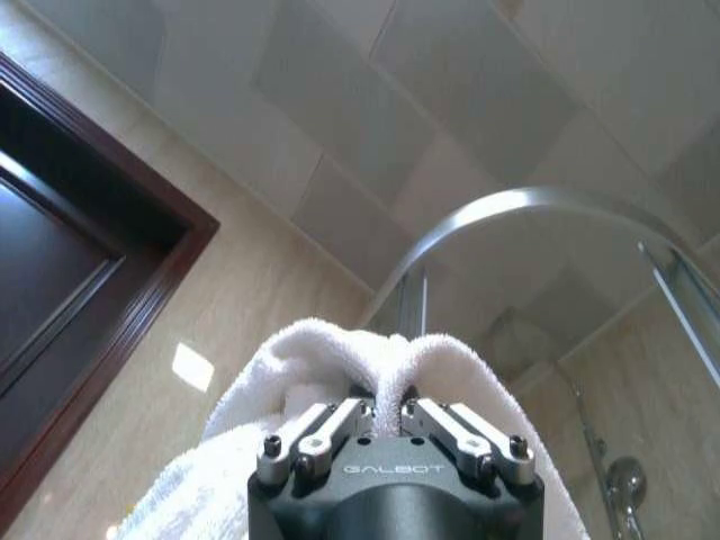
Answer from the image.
> State how much farther from the camera the spot at pixel x=629, y=502 is than the spot at pixel x=30, y=493. Report lengths in centimetres.
About 36 cm
> State how much farther from the camera the spot at pixel x=360, y=234 is than the spot at pixel x=505, y=132. Report lengths in centimetres.
About 26 cm
> How far is the spot at pixel x=659, y=84 from where the picture was taken? Report lengths in centimetres.
About 102 cm
> What's the range from the camera to the spot at pixel x=24, y=236? Report lengths in centimetres.
About 101 cm
